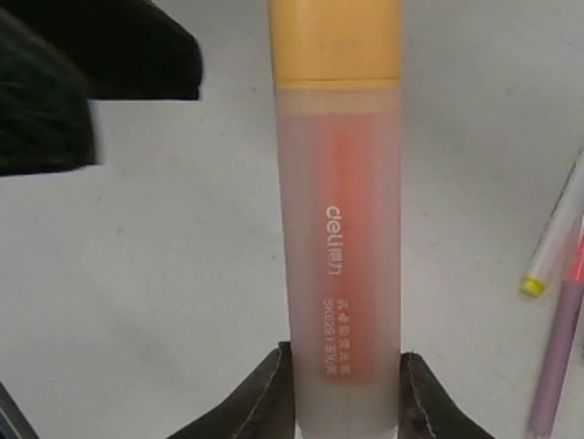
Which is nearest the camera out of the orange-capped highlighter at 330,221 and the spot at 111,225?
The orange-capped highlighter at 330,221 is closer to the camera.

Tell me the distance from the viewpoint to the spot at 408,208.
Maybe 36.7 centimetres.

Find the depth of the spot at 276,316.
38.2 centimetres.

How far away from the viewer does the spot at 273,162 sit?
42.3 centimetres.

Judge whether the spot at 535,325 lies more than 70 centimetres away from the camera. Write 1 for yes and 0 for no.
0

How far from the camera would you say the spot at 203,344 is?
About 39.8 centimetres from the camera.

